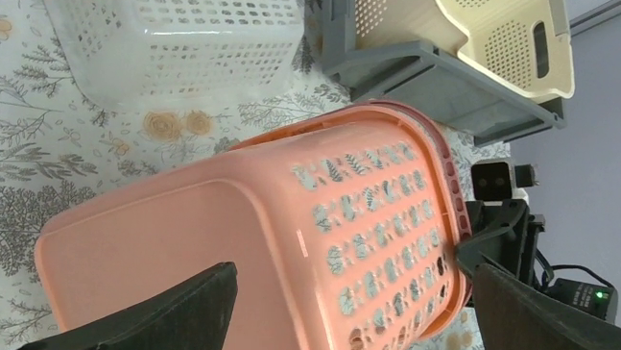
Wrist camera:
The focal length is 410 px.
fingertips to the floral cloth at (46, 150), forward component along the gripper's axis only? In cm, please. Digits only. 21.5
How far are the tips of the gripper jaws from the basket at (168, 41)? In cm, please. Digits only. 34.5
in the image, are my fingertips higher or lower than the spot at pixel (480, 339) higher
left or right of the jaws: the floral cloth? left
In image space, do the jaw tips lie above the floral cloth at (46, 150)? no
